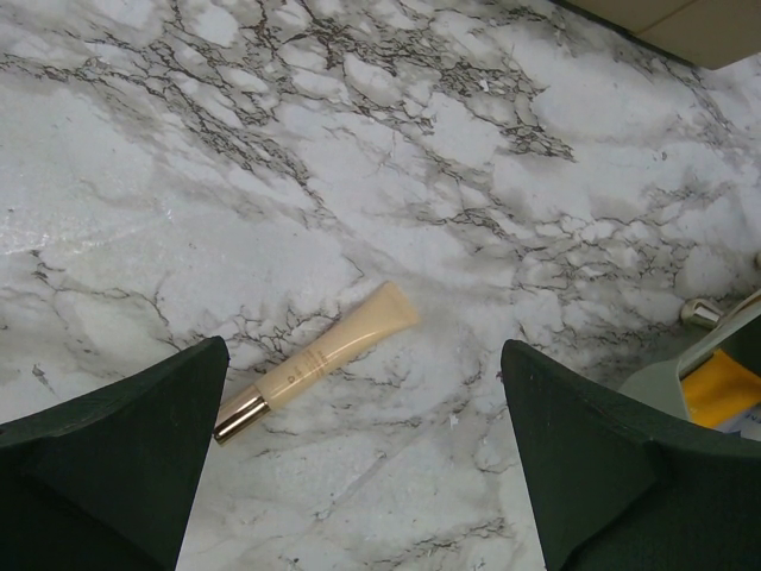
Q1. Hey, is the cream tube @ 387,312 within 7 cm of your fingertips right now? Write 1 for yes and 0 for no.
A1. 0

